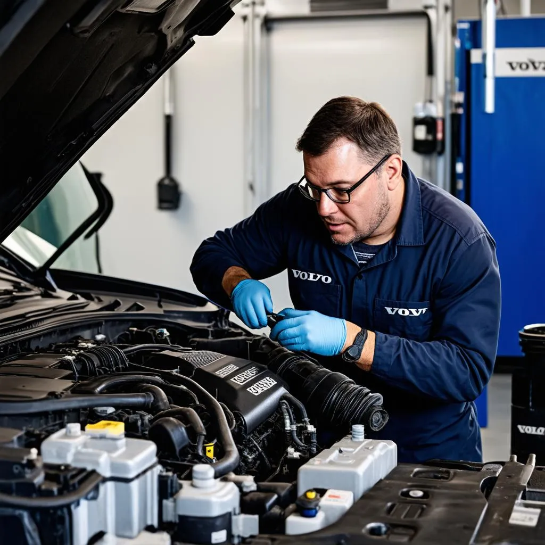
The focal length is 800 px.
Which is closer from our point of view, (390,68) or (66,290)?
(66,290)

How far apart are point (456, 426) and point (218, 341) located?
680mm

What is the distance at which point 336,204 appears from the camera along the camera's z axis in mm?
2008

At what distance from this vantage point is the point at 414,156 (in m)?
5.12

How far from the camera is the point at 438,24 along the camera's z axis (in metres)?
4.93

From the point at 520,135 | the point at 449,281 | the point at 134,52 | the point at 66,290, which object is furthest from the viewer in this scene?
the point at 520,135

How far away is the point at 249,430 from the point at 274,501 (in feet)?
1.09

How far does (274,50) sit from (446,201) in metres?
3.32

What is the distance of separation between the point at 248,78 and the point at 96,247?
177cm

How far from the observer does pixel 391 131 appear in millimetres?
2047

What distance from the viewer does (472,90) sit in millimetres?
4859

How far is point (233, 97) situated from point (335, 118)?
336 centimetres

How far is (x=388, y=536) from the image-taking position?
3.84 ft

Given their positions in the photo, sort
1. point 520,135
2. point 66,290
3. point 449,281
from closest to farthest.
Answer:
1. point 449,281
2. point 66,290
3. point 520,135

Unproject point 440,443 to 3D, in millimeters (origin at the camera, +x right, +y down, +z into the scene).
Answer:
(450, 456, 2129)

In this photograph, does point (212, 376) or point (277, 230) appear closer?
point (212, 376)

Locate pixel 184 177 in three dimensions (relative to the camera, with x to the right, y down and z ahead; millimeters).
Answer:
(-596, -642, 5391)

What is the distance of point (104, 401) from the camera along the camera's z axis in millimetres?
1395

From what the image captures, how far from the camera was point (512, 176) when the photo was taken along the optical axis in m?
4.93

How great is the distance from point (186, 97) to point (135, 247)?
1087 millimetres

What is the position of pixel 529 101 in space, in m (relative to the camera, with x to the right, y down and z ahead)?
(1.57, -1.05, 4.88)

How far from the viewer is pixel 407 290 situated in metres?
2.10

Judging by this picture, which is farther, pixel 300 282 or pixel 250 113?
pixel 250 113
